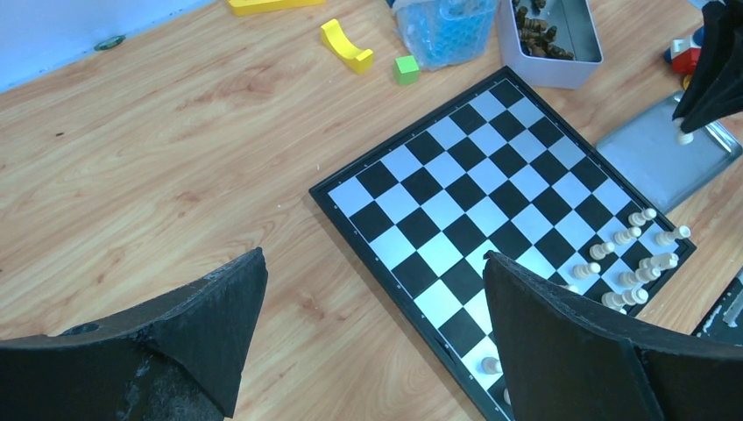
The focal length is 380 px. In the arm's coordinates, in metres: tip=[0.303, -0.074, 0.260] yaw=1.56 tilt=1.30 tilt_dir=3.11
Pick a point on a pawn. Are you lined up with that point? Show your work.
Pawn: at (667, 237)
Where the gripper would land if lowered vertically: (359, 331)
Offset right in the picture ≈ 0.343 m
Offset up in the picture ≈ 0.103 m
Picture right, in the arm's axes = (cos(yaw), sin(yaw)) = (cos(1.56), sin(1.56)) = (0.011, 1.000)
Picture up, in the arm's axes = (-sin(yaw), cos(yaw)) = (-1.000, 0.011)
Move = offset right × picture right + offset up × picture up = 0.343 × (0.011, 1.000) + 0.103 × (-1.000, 0.011) = (-0.099, 0.344) m
New position = tip + move = (0.303, -0.074) + (-0.099, 0.344) = (0.204, 0.270) m
Distance to move = √((-0.099)² + 0.344²) = 0.358 m
Lined up (within 0.02 m)? 0.358 ≥ 0.02, so no
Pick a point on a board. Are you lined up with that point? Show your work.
Board: at (488, 179)
Where the gripper would land if lowered vertically: (359, 331)
Offset right in the picture ≈ 0.143 m
Offset up in the picture ≈ 0.167 m
Picture right, in the arm's axes = (cos(yaw), sin(yaw)) = (cos(1.56), sin(1.56)) = (0.011, 1.000)
Picture up, in the arm's axes = (-sin(yaw), cos(yaw)) = (-1.000, 0.011)
Move = offset right × picture right + offset up × picture up = 0.143 × (0.011, 1.000) + 0.167 × (-1.000, 0.011) = (-0.165, 0.145) m
New position = tip + move = (0.303, -0.074) + (-0.165, 0.145) = (0.138, 0.071) m
Distance to move = √((-0.165)² + 0.145²) = 0.220 m
Lined up (within 0.02 m)? 0.220 ≥ 0.02, so no
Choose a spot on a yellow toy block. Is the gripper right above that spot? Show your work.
Yellow toy block: at (357, 57)
Where the gripper would land if lowered vertically: (359, 331)
Offset right in the picture ≈ -0.013 m
Offset up in the picture ≈ 0.328 m
Picture right, in the arm's axes = (cos(yaw), sin(yaw)) = (cos(1.56), sin(1.56)) = (0.011, 1.000)
Picture up, in the arm's axes = (-sin(yaw), cos(yaw)) = (-1.000, 0.011)
Move = offset right × picture right + offset up × picture up = -0.013 × (0.011, 1.000) + 0.328 × (-1.000, 0.011) = (-0.328, -0.009) m
New position = tip + move = (0.303, -0.074) + (-0.328, -0.009) = (-0.025, -0.083) m
Distance to move = √((-0.328)² + (-0.009)²) = 0.328 m
Lined up (within 0.02 m)? 0.328 ≥ 0.02, so no
